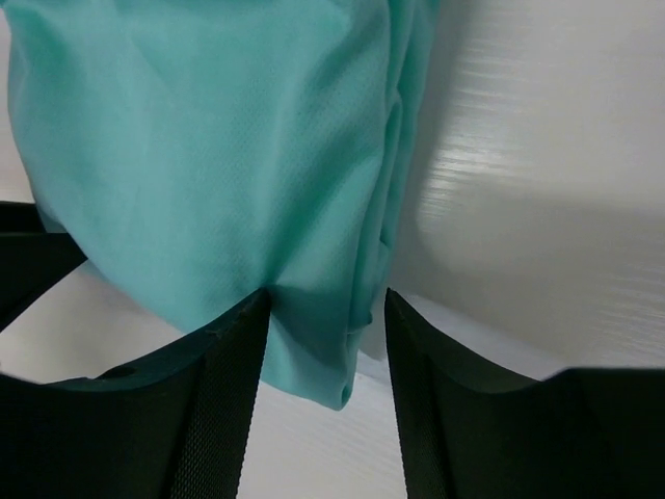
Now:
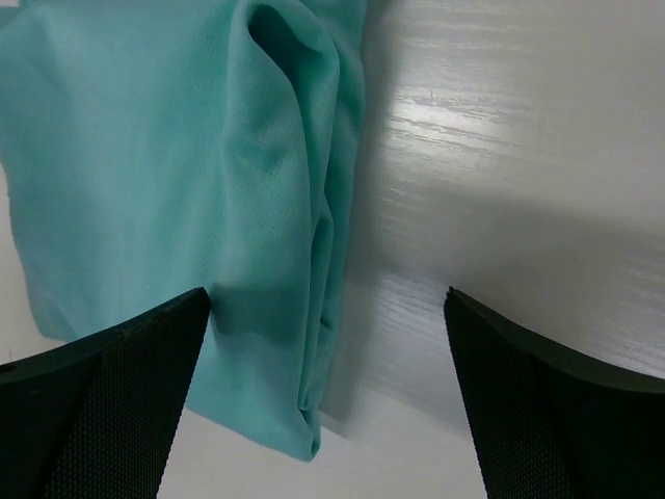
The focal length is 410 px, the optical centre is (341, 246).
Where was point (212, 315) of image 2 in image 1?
on the gripper
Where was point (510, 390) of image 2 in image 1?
on the gripper
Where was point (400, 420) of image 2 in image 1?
out of view
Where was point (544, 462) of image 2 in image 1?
on the gripper
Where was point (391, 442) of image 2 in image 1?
out of view
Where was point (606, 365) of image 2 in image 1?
on the gripper
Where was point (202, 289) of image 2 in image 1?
on the gripper
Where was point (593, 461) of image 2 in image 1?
on the gripper
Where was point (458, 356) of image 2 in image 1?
on the gripper
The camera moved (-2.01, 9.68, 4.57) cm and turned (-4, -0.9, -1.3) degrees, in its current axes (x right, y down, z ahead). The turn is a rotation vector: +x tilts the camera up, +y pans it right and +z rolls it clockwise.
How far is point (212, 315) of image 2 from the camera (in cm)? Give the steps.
In image 1: it moves with the camera, so can't triangulate
Depth ~ 15.3 cm
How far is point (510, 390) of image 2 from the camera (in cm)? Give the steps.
In image 1: it moves with the camera, so can't triangulate
Depth ~ 9.4 cm
